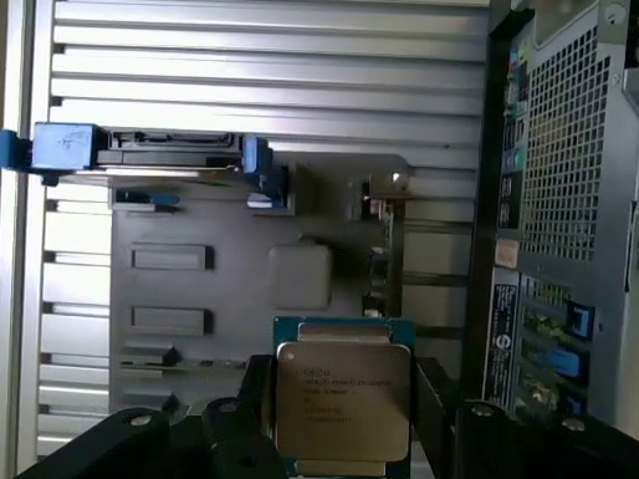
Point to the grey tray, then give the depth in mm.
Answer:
[219, 289], 351 mm

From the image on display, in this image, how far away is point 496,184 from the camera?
0.331 metres

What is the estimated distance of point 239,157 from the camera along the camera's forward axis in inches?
8.02

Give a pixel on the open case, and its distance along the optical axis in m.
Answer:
(578, 177), 0.234 m

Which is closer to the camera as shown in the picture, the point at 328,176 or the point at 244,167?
the point at 244,167

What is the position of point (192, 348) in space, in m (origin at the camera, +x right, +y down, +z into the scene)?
(-0.093, 0.079, 0.353)

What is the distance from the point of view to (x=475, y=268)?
337 millimetres

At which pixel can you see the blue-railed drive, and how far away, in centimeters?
(151, 153), 20.4 centimeters

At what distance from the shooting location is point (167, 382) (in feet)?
1.144

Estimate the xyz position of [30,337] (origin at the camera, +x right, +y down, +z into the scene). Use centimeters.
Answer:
(-21.7, 7.4, 36.0)

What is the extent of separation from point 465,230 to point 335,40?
0.546ft

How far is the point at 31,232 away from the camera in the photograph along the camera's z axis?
35.8 cm

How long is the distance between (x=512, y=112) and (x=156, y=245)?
0.837 feet

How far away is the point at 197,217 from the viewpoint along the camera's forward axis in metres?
0.350

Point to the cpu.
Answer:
[343,411]

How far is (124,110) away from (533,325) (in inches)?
12.59

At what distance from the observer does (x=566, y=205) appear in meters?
0.241

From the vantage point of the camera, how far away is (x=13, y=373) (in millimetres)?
365

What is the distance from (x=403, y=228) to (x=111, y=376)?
239 millimetres

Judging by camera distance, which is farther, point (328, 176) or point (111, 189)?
point (328, 176)

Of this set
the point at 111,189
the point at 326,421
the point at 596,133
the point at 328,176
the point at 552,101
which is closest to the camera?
the point at 326,421

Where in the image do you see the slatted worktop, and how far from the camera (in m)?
(269,41), 0.351 m
